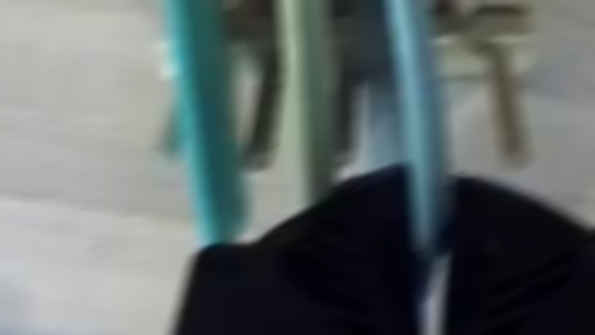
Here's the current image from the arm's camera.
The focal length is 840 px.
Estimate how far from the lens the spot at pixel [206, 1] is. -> 0.201 m.
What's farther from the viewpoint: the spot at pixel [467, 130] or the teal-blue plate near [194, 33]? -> The spot at pixel [467, 130].
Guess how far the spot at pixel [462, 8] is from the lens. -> 0.268 m.
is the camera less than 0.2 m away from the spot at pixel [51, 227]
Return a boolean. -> False
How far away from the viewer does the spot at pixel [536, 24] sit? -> 0.284 m.
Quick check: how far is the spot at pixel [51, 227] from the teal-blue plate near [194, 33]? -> 0.203 m.
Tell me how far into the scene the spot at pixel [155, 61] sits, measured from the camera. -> 0.309 m.
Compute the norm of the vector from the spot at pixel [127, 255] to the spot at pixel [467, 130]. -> 0.154 m.
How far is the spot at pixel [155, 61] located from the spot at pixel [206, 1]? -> 0.112 m.
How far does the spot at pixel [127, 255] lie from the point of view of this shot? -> 0.372 m.
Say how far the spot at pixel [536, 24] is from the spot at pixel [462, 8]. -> 0.033 m.
